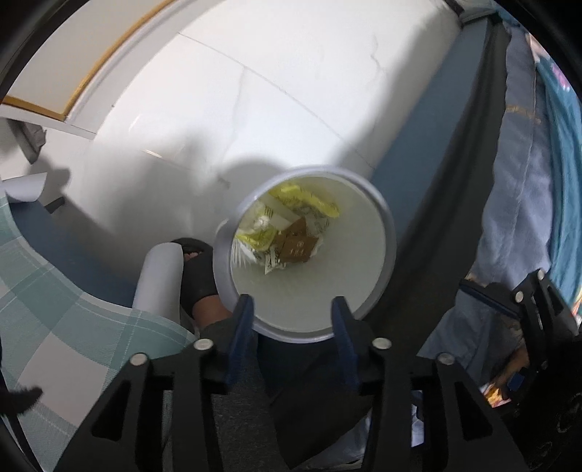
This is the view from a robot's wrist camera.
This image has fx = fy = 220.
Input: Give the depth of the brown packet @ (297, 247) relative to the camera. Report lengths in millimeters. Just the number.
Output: 435
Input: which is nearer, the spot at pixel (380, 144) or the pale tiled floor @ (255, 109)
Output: pale tiled floor @ (255, 109)
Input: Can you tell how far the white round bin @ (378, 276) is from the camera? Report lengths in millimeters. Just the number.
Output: 277
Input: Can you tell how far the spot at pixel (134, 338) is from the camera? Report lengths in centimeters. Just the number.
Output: 17.6
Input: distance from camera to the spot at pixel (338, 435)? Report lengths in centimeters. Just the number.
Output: 20.6
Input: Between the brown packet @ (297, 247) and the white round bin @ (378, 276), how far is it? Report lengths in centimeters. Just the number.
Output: 19.3
